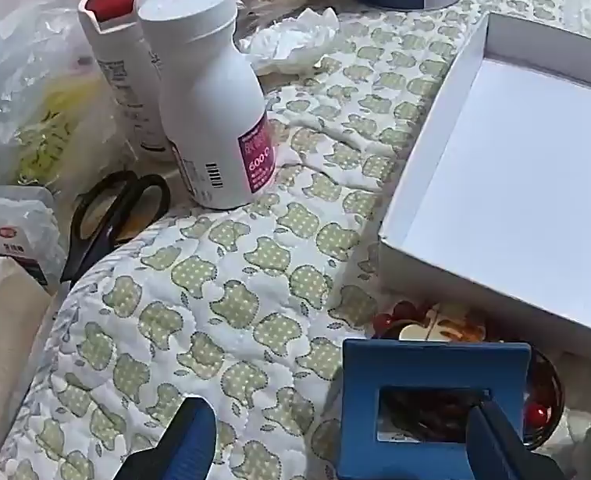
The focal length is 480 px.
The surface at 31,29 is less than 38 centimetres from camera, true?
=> yes
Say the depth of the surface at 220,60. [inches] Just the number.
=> 7.6
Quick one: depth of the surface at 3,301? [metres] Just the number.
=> 0.203
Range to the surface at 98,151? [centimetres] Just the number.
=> 26.1
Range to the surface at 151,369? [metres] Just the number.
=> 0.194
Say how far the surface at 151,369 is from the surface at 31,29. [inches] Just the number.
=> 7.7
